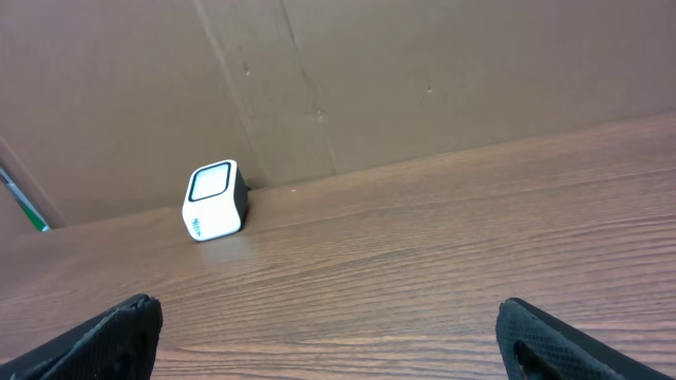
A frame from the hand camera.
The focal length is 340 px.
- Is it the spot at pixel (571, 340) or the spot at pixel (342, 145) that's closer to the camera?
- The spot at pixel (571, 340)
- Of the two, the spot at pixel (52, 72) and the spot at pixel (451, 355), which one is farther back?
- The spot at pixel (52, 72)
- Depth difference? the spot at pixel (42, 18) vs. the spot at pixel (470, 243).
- 24.2 cm
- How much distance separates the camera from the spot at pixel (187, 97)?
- 64.9 cm
